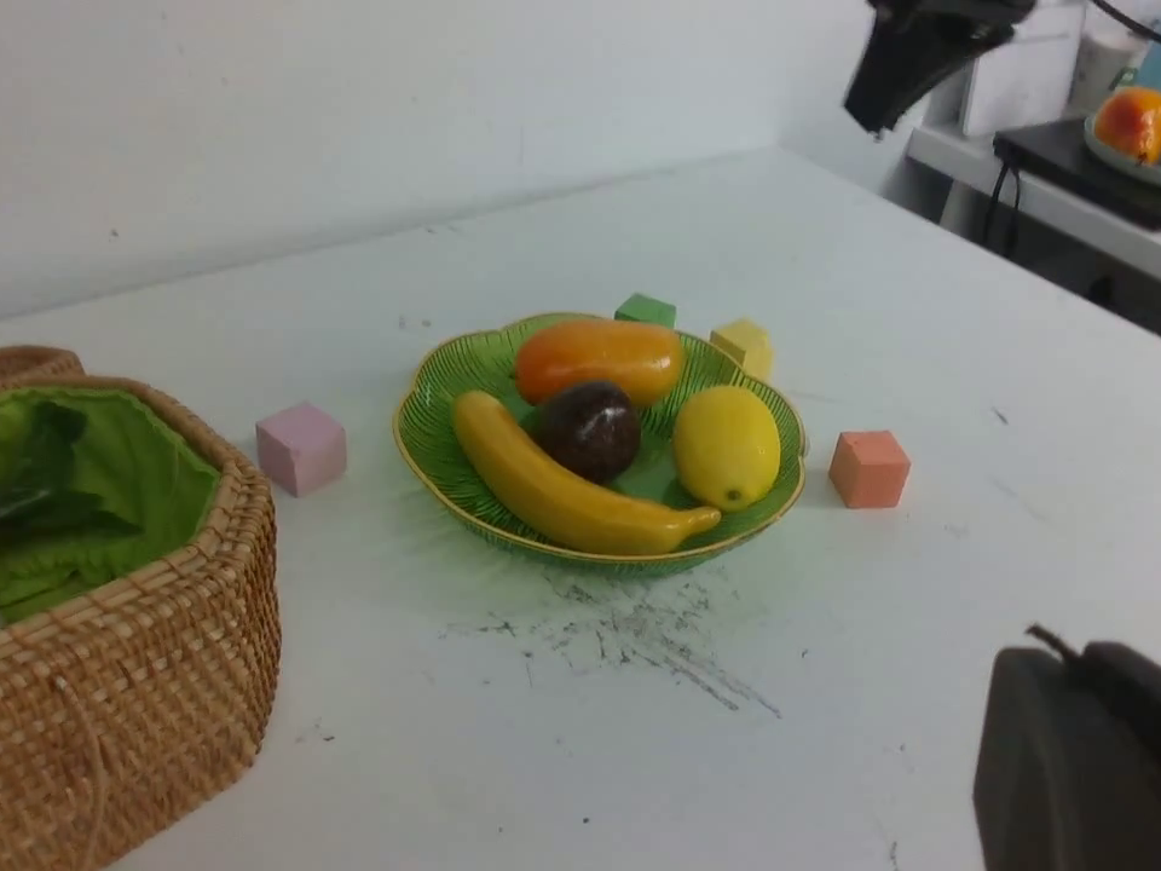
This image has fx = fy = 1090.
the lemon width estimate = 6.3 centimeters
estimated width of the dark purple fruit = 5.6 centimeters
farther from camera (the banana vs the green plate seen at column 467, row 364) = The green plate
